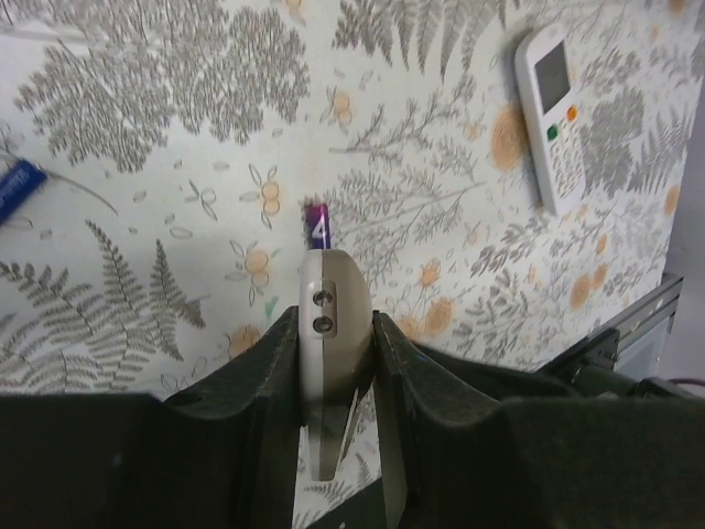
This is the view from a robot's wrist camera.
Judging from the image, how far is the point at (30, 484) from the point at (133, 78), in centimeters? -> 17.7 cm
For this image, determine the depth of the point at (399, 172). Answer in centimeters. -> 26.2 cm
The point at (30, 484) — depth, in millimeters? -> 30 mm
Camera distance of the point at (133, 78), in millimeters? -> 169 mm
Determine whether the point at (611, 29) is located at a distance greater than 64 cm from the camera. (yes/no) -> no
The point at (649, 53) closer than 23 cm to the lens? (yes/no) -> no
